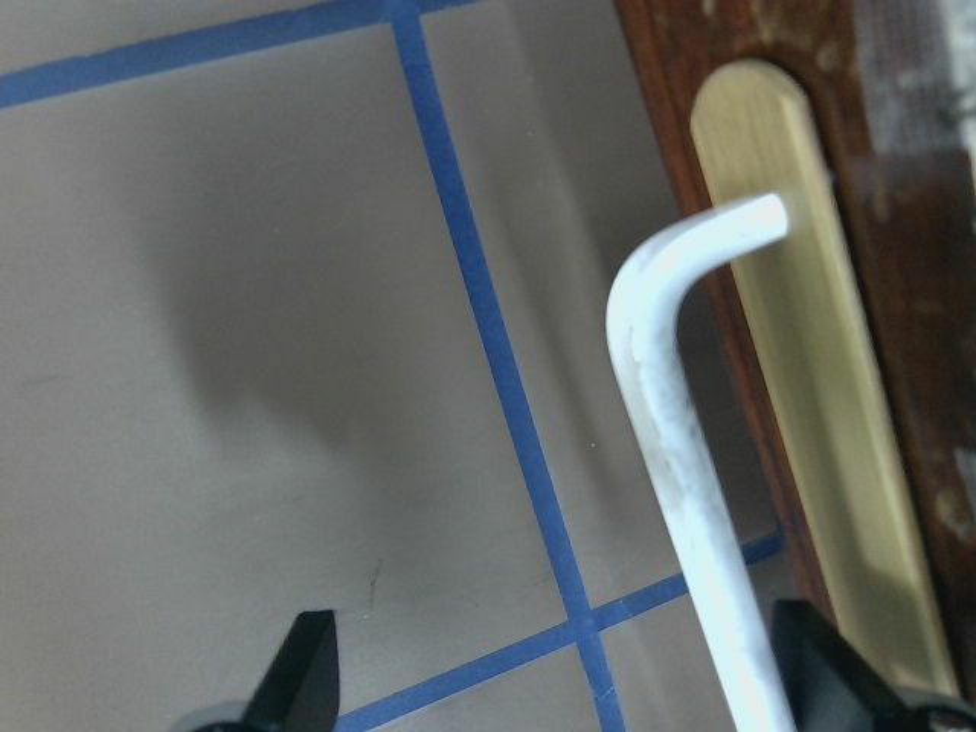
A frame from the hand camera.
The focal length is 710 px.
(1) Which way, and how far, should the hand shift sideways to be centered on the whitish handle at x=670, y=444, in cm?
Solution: Roughly 1.7 cm right for the whitish handle at x=670, y=444.
